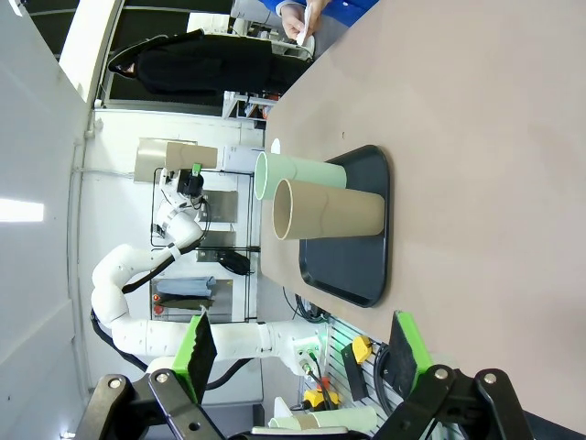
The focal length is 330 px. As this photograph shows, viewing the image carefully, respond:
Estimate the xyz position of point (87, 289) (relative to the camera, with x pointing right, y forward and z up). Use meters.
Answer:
(-2.702, 3.703, -0.751)

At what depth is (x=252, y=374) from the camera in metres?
4.466

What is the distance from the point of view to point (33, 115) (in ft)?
6.976

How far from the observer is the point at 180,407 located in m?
0.089

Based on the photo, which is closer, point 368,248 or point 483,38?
point 483,38

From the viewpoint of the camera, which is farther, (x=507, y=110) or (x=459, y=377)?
(x=507, y=110)

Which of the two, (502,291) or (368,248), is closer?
(502,291)

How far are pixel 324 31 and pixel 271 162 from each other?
9.206 feet

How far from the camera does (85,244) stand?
12.095ft

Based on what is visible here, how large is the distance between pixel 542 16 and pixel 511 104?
0.109 metres

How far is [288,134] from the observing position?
93.8 cm

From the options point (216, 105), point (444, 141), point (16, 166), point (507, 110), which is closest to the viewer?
point (507, 110)

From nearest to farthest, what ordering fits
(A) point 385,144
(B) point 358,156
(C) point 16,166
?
(A) point 385,144 → (B) point 358,156 → (C) point 16,166

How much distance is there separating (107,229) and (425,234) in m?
4.237

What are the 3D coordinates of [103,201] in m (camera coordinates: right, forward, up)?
(-2.439, 3.754, 0.384)

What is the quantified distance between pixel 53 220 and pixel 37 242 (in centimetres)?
46.0

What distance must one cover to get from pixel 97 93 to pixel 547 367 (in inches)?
190.36

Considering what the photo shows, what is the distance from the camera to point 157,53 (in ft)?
6.546

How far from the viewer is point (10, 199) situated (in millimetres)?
1956

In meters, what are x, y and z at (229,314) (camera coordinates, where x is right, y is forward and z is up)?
(-0.881, 4.305, -1.116)

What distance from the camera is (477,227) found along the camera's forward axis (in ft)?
1.080

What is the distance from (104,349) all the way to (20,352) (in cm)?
186.2

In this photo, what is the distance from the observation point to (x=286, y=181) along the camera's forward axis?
459 millimetres
